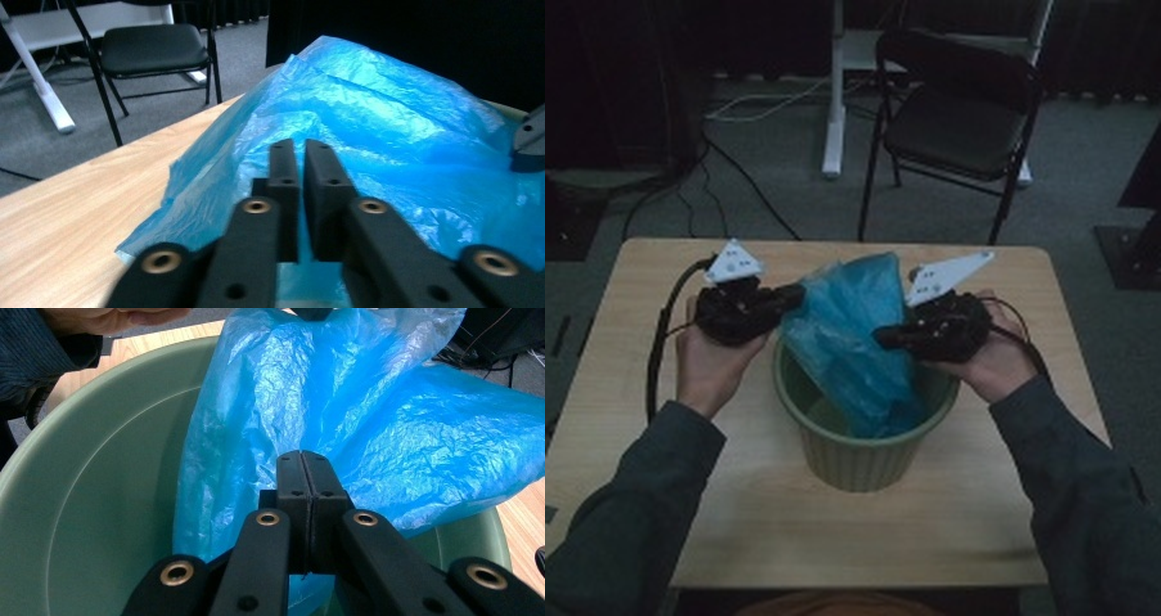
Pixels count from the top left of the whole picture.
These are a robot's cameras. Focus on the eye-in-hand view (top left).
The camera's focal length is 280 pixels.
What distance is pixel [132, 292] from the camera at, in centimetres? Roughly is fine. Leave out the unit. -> 5
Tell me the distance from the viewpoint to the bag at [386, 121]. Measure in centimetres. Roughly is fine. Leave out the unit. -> 17
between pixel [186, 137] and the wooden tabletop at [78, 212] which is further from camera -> pixel [186, 137]
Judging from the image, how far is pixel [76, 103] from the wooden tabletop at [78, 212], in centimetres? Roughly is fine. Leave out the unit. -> 144
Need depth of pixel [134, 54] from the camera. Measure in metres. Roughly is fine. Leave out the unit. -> 0.99
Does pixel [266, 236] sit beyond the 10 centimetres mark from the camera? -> no
